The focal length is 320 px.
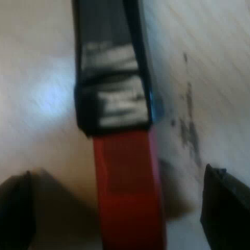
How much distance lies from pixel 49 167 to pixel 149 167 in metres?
0.046

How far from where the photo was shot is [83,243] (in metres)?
0.121

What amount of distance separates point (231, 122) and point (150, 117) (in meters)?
0.050

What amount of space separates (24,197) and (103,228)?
0.099 ft

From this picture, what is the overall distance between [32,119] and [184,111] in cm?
5.9

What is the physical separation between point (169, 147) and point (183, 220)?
0.097 feet

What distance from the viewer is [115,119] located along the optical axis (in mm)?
95

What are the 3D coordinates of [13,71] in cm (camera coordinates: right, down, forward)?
(-4.2, -2.0, 12.0)

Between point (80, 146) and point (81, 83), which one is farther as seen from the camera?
point (80, 146)

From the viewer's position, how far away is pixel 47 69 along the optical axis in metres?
0.121

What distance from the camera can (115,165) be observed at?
95 millimetres

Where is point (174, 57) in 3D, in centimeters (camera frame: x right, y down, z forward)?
(2.0, -2.7, 12.8)

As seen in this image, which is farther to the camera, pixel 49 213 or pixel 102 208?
pixel 49 213

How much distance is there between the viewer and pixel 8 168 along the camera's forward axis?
12.3cm

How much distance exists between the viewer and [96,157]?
9.6cm

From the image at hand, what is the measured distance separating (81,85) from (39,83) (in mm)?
31

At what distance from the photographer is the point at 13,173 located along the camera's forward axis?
4.85 inches

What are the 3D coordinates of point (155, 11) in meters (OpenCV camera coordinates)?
(0.012, -0.044, 0.125)

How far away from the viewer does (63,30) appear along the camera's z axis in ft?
0.410

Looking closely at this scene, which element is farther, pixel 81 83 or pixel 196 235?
pixel 196 235

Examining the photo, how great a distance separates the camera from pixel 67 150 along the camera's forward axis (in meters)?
0.124
